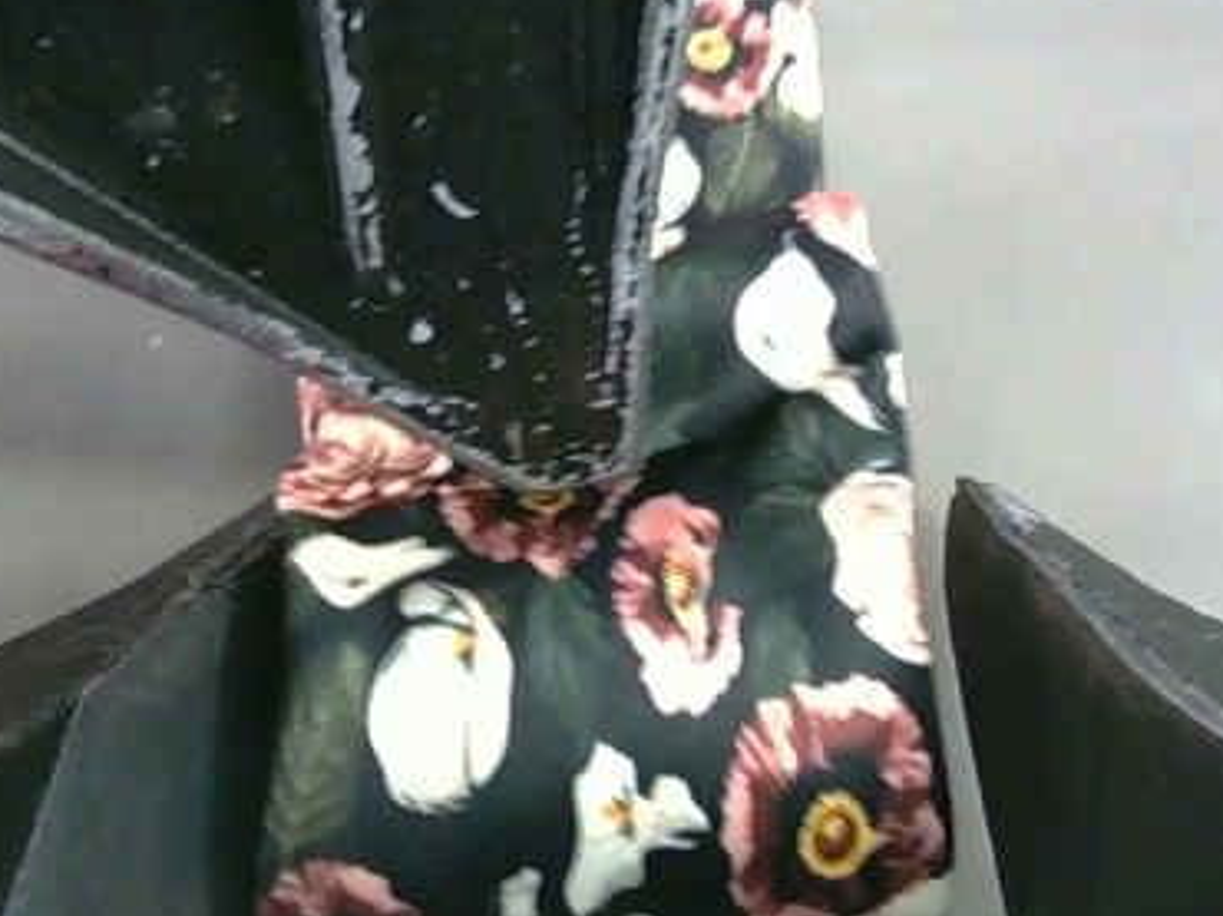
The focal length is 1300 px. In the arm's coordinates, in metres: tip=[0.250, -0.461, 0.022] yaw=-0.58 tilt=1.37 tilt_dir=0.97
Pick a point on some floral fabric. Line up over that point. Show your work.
Floral fabric: pixel (606, 729)
Where the gripper would land: (636, 518)
Error right in the picture ≈ -0.004 m
Error up in the picture ≈ -0.029 m
Picture right, in the arm's axes = (cos(yaw), sin(yaw)) = (cos(-0.58), sin(-0.58)) = (0.836, -0.548)
Picture up, in the arm's axes = (-sin(yaw), cos(yaw)) = (0.548, 0.836)
Move = error right * picture right + error up * picture up = -0.004 * (0.836, -0.548) + (-0.029) * (0.548, 0.836) = (-0.019, -0.022) m
Goal = tip + move = (0.250, -0.461) + (-0.019, -0.022) = (0.231, -0.483) m
Distance to move = sqrt((-0.019)^2 + (-0.022)^2) = 0.029 m
Already lined up (within 0.02 m)? 0.029 >= 0.02, so no
